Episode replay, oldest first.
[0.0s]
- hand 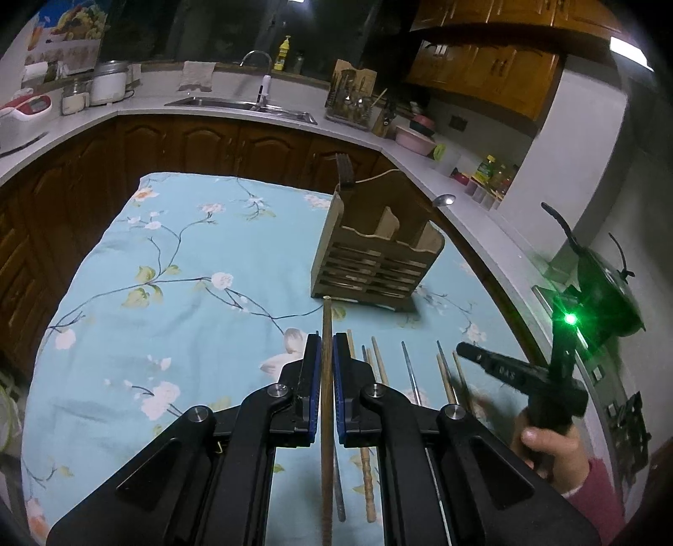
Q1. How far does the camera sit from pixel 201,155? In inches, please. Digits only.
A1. 43.1

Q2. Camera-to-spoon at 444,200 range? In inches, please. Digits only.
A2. 13.2

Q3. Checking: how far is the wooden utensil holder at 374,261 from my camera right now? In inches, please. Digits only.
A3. 12.7

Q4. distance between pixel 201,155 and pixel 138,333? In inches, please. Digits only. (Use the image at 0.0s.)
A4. 45.8

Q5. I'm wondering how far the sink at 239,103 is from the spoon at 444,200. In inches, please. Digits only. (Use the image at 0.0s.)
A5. 58.8

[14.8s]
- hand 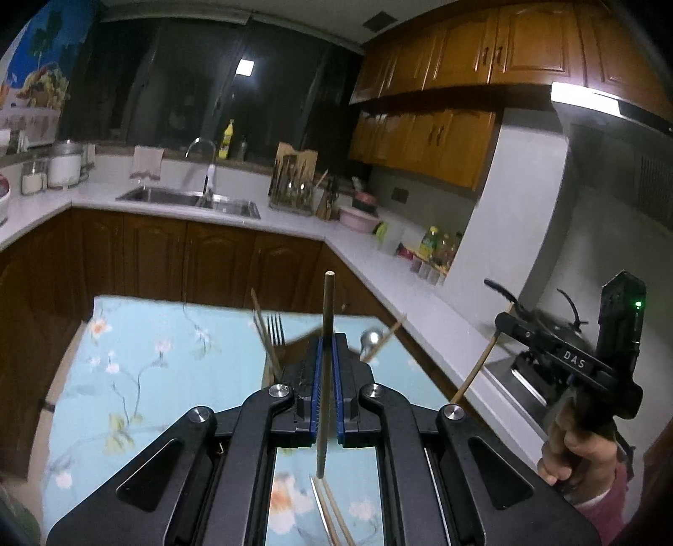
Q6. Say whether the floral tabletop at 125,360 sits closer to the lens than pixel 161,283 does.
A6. yes

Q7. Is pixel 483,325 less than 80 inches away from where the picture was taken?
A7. yes

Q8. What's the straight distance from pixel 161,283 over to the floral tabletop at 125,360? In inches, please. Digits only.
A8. 38.4

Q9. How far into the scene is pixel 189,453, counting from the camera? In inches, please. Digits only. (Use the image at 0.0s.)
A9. 1.7

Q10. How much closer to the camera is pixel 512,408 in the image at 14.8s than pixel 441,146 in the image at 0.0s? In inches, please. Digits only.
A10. 26.0

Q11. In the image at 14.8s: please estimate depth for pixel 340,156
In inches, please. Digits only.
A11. 74.2

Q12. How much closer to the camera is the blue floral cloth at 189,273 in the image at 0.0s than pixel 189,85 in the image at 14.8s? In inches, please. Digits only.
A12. 38.4

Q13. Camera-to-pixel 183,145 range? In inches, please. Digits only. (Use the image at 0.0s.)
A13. 40.7

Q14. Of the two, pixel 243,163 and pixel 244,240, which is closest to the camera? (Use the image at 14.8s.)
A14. pixel 244,240

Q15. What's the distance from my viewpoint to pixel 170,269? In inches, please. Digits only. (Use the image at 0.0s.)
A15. 12.2

